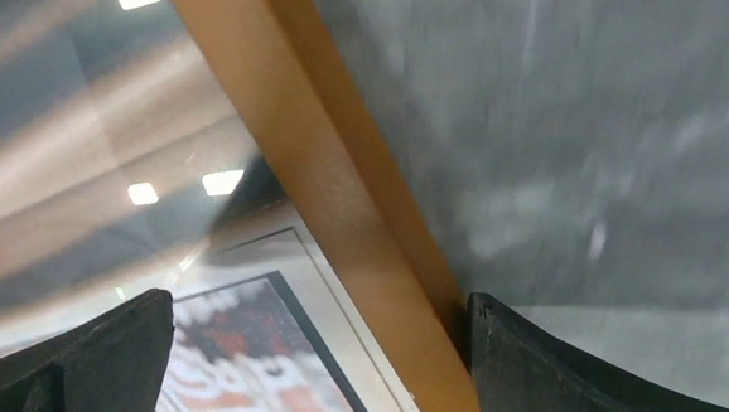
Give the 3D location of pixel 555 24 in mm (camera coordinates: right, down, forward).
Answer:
(39, -37, 116)

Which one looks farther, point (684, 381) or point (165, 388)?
point (165, 388)

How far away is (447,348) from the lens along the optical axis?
141 millimetres

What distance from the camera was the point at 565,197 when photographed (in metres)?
0.134

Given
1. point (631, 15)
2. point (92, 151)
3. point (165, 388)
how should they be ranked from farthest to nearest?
point (165, 388) → point (92, 151) → point (631, 15)

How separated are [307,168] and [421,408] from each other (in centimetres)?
7.6

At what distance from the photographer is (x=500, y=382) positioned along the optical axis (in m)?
0.117

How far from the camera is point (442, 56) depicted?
12.4cm

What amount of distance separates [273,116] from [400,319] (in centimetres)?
6.0

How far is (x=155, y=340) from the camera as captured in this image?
0.133 metres

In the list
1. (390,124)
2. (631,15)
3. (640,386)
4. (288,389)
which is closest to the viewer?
(640,386)

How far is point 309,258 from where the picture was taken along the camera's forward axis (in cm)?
15.6

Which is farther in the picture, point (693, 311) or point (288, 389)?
point (288, 389)

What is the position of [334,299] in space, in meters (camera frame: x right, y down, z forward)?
(-0.009, 0.028, 0.161)

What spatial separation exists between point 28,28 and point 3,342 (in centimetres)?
14.7

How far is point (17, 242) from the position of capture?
187 millimetres

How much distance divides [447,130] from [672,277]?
0.067 m

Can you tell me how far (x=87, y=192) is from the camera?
16.7 centimetres

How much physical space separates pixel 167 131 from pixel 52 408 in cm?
8.3

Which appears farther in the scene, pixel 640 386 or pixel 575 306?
pixel 575 306

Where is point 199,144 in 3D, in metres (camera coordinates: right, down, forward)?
(-0.045, -0.017, 0.147)

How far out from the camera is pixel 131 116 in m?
0.149

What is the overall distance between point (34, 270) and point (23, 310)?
0.026 metres
